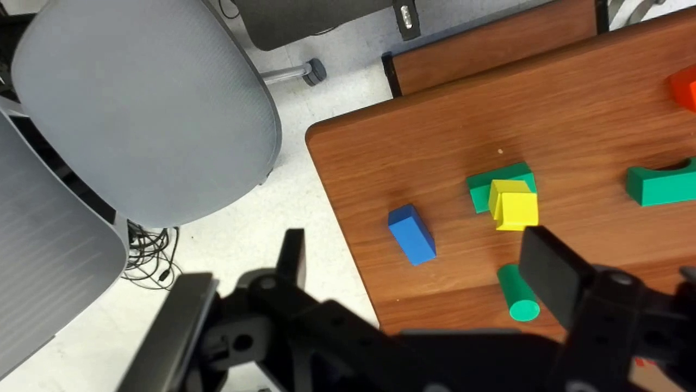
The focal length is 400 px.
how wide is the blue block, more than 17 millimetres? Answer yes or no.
yes
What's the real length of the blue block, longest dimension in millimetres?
The longest side of the blue block is approximately 67 millimetres.
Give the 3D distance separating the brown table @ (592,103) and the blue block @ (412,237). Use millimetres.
A straight line from the brown table to the blue block would be 214 millimetres long.
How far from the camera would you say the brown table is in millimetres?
The scene depth at the brown table is 371 millimetres.
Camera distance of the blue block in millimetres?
The depth of the blue block is 434 millimetres.
